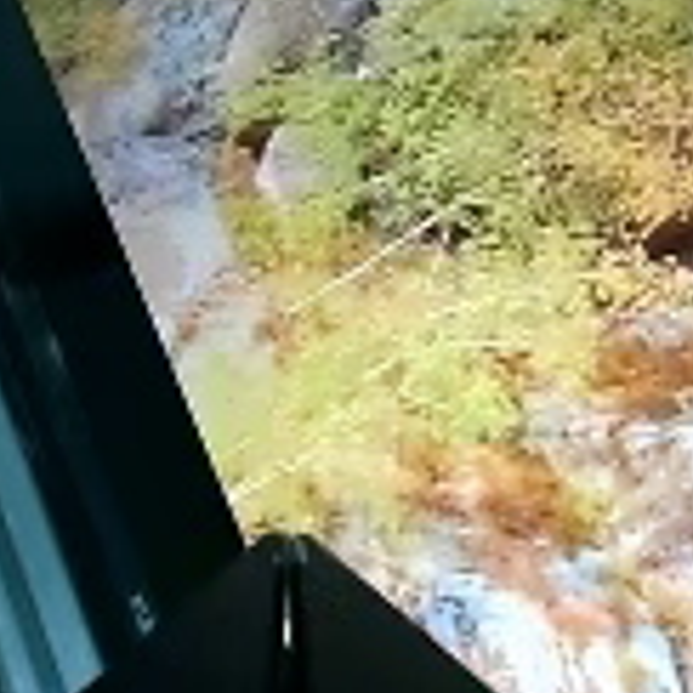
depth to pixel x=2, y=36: 546 millimeters
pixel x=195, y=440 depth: 469 millimeters
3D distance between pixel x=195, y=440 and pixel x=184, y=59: 154 millimeters
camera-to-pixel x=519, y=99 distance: 474 millimeters
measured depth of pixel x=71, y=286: 501 millimeters
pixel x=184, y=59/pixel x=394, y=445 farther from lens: Pixel x=184, y=59
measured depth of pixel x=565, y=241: 451 millimeters
